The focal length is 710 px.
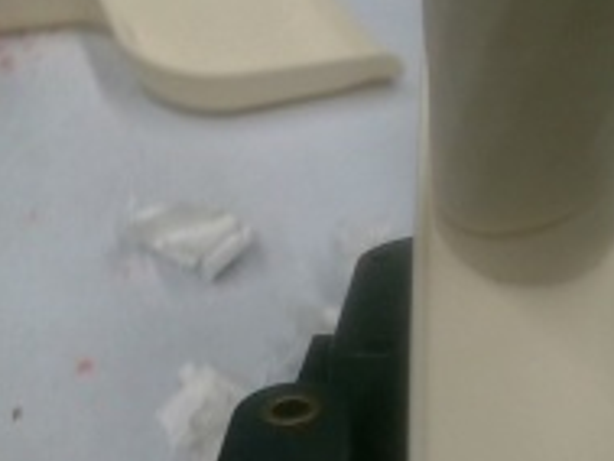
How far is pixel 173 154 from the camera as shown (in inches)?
10.31

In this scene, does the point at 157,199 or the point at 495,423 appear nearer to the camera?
the point at 495,423

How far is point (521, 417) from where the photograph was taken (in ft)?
0.24

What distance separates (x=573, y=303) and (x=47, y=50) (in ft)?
0.86

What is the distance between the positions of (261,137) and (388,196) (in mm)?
53

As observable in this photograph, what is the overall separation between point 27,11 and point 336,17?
0.401 ft

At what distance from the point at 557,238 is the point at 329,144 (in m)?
0.19

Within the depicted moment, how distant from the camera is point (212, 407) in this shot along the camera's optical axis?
19.2cm

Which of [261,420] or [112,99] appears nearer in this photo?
[261,420]

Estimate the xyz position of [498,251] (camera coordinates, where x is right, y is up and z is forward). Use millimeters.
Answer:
(24, -3, 87)

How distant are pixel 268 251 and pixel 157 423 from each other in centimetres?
6.6

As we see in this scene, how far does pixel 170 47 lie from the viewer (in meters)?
0.31

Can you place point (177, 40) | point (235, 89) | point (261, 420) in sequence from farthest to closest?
point (177, 40), point (235, 89), point (261, 420)

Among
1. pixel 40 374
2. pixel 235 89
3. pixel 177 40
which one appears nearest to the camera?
pixel 40 374

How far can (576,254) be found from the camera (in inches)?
3.32

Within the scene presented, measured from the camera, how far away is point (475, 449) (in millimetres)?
71

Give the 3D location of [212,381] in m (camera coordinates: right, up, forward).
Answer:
(-0.025, -0.041, 0.198)

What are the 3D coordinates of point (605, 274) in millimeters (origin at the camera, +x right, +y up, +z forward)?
(38, -5, 84)

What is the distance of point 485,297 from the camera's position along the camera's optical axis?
85 millimetres

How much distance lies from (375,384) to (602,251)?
3.4 centimetres

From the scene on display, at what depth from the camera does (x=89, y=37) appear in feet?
1.01

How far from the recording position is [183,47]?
0.31 meters

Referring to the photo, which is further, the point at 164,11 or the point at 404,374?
the point at 164,11
